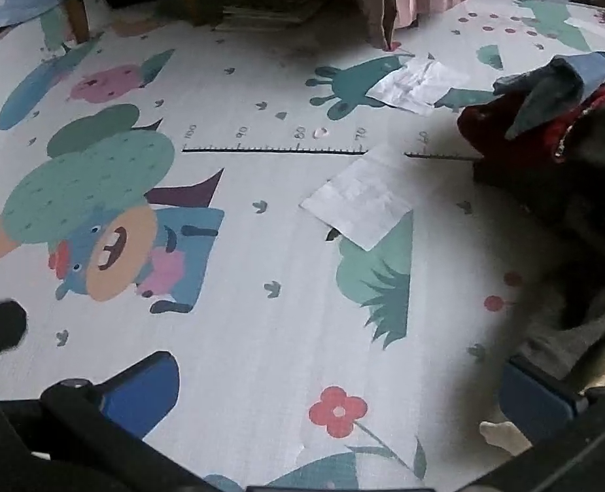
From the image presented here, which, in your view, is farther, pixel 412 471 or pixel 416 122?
pixel 416 122

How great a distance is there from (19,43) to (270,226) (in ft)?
2.944

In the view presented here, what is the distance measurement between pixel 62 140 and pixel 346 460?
32.23 inches

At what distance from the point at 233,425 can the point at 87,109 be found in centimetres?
77.7

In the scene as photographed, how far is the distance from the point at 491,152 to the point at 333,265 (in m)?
0.256

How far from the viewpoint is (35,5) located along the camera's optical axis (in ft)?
3.320

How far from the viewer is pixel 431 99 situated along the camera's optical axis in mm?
813

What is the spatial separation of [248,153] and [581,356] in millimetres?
578

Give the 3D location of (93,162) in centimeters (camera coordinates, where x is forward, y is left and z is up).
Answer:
(83.3, 38.7, 15.2)

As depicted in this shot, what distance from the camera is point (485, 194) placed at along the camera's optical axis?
26.13 inches

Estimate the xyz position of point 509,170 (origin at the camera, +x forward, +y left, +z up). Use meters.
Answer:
(0.596, -0.272, 0.100)

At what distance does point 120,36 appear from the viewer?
3.872 ft

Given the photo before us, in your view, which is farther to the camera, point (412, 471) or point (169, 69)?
point (169, 69)

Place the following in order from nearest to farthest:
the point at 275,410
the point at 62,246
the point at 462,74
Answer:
1. the point at 275,410
2. the point at 62,246
3. the point at 462,74

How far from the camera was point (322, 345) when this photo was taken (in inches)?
21.88

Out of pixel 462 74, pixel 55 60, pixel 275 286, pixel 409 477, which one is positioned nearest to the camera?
pixel 409 477

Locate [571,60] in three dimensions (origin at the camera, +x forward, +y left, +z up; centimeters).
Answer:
(46.5, -30.4, 21.4)

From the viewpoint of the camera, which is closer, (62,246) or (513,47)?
(62,246)

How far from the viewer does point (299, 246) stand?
0.649m

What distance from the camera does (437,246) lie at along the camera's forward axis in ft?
2.032

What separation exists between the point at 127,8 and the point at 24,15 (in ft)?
1.303

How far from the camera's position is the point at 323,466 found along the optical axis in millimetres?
467

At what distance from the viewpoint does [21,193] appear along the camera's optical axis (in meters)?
0.818
